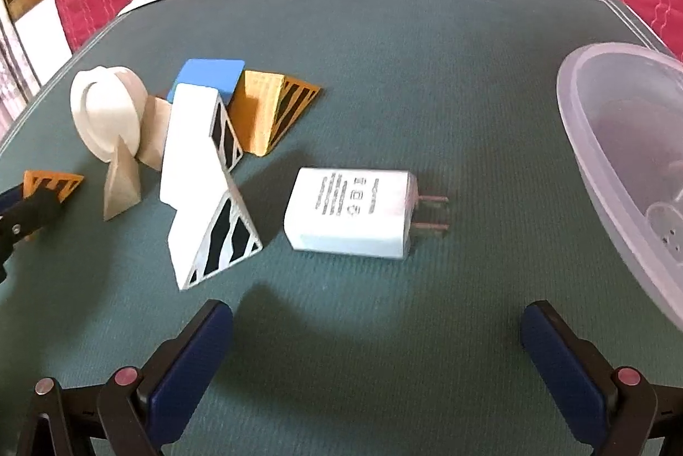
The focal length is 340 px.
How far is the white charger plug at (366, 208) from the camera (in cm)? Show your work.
Physical span ~ 3.1 cm
Edge pixels: (363, 255), (369, 169)
Span in the image = sqrt((369 - 363)**2 + (255 - 169)**2) = 86 px
Distance = focal length * physical span / span in the image = 340 * 3.1 / 86 = 12.3 cm
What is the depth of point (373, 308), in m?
0.117
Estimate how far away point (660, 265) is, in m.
0.081
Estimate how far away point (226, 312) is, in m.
0.102
